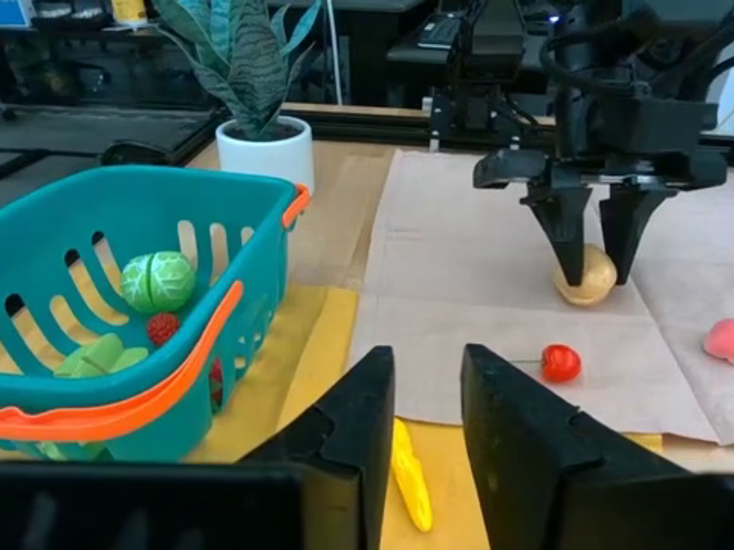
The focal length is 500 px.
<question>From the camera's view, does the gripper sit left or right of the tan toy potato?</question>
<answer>left</answer>
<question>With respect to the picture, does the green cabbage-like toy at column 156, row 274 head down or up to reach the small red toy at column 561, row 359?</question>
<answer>down</answer>
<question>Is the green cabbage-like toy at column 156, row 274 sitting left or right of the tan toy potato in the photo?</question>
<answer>left</answer>
